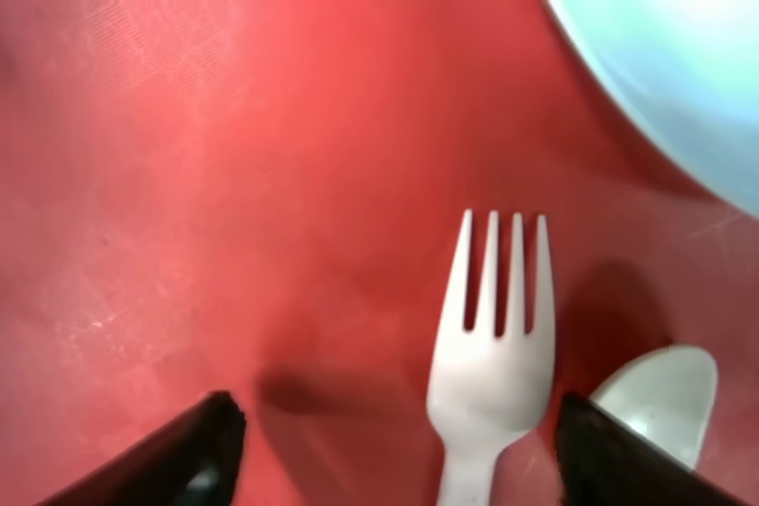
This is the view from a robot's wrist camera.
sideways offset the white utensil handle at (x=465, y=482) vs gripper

Roughly 0.017 metres to the right.

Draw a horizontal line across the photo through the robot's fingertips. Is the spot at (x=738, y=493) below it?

Yes.

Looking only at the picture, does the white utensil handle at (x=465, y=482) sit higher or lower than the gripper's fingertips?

In the picture, the white utensil handle at (x=465, y=482) appears lower than the gripper's fingertips.

